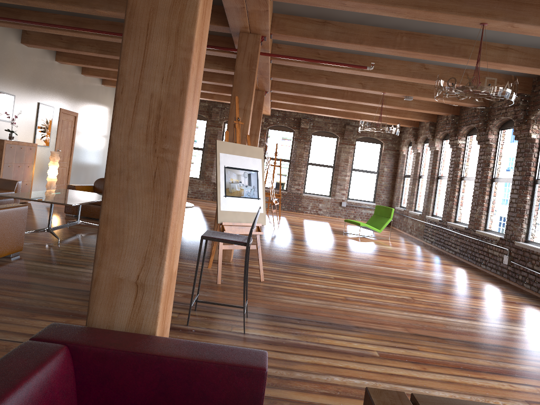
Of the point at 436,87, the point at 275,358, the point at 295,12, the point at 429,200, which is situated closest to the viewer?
the point at 275,358

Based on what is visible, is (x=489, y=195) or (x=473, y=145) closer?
(x=489, y=195)

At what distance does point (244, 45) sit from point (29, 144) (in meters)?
5.45

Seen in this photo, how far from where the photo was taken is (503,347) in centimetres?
422

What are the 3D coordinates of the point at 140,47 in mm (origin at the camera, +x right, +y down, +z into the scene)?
(-516, -531, 1862)

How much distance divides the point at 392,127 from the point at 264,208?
14.1 ft

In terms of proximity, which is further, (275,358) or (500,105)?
(500,105)

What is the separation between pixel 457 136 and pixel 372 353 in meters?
8.07

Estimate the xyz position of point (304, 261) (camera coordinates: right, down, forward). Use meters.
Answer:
(0.51, 1.22, 7.07)

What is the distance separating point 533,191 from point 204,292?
5825mm

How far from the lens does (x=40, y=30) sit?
25.8 ft

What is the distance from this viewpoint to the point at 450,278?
290 inches

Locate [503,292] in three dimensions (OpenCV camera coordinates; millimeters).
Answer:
(3366, 1616, 6738)

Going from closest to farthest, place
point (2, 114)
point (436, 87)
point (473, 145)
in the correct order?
point (436, 87), point (2, 114), point (473, 145)

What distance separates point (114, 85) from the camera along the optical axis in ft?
44.5

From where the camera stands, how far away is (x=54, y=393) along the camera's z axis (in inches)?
58.8

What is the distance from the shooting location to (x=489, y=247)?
27.8ft

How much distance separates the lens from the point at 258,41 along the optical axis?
246 inches

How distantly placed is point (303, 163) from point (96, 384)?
46.0ft

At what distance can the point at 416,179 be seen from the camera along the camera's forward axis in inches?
532

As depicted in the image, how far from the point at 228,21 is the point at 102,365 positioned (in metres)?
4.97

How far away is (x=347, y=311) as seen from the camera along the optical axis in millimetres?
4676

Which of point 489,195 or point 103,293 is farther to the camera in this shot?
point 489,195
